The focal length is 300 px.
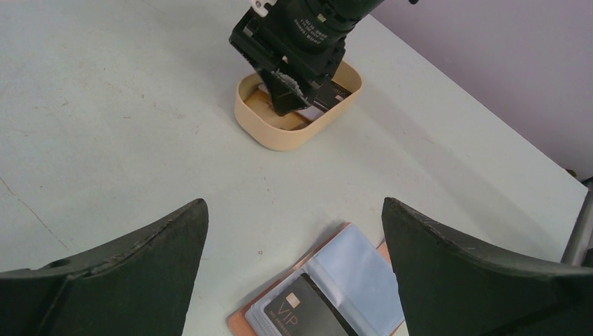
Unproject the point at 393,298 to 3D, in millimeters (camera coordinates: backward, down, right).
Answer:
(-287, 124, 91)

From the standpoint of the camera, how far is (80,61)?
1.182ft

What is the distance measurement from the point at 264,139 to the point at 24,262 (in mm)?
237

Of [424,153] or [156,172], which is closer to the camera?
[156,172]

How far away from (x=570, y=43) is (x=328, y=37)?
497mm

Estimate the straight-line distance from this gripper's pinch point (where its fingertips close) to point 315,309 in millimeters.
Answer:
151

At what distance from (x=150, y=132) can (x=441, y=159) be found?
0.394m

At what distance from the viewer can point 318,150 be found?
386mm

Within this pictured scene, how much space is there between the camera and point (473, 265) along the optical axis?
0.237 feet

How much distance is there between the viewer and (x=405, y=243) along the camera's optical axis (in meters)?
0.118

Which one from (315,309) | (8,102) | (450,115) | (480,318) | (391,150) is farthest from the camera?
(450,115)

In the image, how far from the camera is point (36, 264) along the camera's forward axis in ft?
0.770

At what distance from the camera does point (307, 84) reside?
0.305 metres

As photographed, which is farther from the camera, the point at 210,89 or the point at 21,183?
the point at 210,89

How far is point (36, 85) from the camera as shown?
12.79 inches

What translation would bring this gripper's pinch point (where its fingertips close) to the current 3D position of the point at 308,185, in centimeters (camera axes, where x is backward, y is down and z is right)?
(-20.2, 0.1, 1.3)

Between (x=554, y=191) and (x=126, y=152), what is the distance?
0.615 metres

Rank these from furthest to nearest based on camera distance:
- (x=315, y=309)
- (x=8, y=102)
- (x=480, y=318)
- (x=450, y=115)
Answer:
(x=450, y=115) > (x=8, y=102) > (x=315, y=309) > (x=480, y=318)

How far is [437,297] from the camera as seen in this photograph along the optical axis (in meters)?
0.092

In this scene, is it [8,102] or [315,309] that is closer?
[315,309]

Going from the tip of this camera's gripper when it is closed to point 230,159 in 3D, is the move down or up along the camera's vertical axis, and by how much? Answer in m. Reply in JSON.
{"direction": "up", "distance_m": 0.028}

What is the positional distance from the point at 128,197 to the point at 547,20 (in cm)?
68.1

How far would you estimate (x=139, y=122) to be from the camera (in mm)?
335

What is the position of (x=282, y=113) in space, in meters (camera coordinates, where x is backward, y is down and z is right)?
(-0.360, -0.067, -0.019)

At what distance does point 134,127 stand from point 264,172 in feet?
0.496

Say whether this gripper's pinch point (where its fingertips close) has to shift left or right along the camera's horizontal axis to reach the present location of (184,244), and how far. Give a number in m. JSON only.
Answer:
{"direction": "left", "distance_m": 0.043}

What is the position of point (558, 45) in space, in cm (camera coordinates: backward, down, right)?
(-50.7, -21.1, 44.3)
